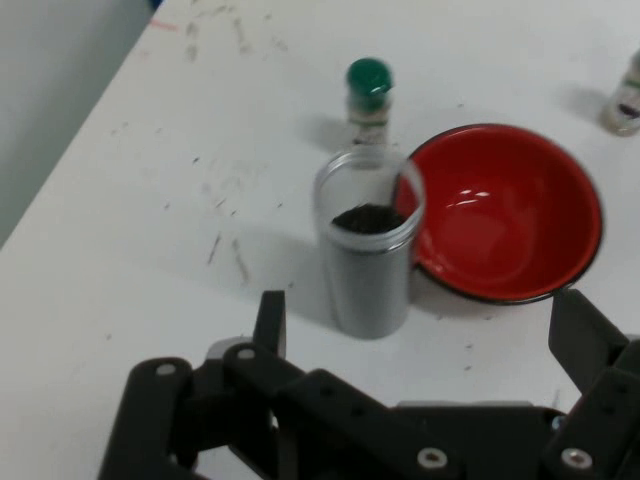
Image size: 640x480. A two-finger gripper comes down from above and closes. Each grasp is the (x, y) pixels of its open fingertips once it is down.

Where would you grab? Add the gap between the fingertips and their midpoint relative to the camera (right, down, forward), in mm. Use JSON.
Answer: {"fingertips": [[297, 218], [439, 217]], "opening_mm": 86, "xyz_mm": [28, -13, 365]}

